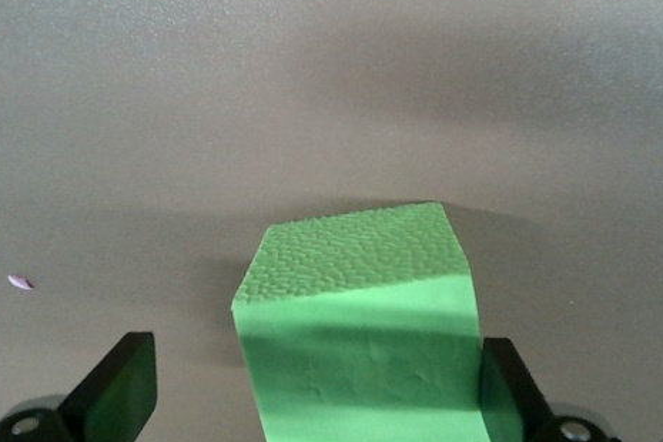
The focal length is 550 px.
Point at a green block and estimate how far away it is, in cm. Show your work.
Location: (354, 307)
Endpoints: (247, 363), (477, 331)
Span in pixels = √((477 − 247)² + (363 − 331)²) = 232 px
Actual span ≈ 6.0 cm
Depth = focal length × actual span / span in pixels = 550 × 6.0 / 232 = 14.2 cm
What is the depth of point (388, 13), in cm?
17.9
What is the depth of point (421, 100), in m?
0.185
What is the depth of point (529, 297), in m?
0.202
